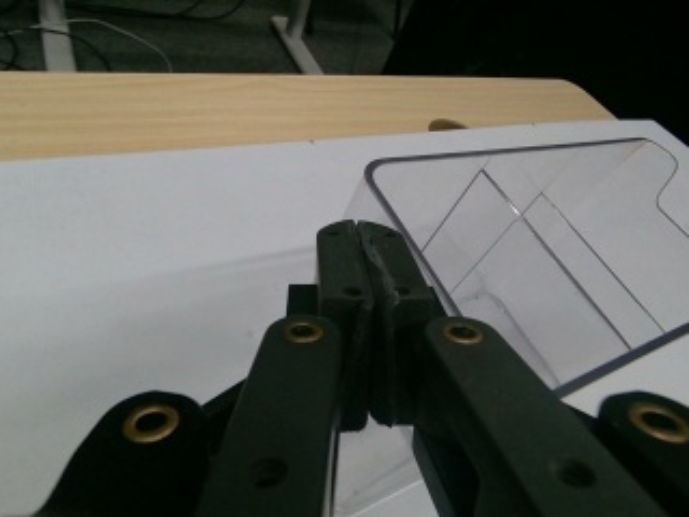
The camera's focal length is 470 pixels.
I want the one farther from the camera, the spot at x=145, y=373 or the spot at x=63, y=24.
the spot at x=63, y=24

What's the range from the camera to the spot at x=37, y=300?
approximately 165 millimetres

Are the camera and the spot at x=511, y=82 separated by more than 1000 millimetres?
no

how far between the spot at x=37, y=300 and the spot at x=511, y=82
approximately 457 millimetres

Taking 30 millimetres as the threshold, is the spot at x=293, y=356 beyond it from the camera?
yes

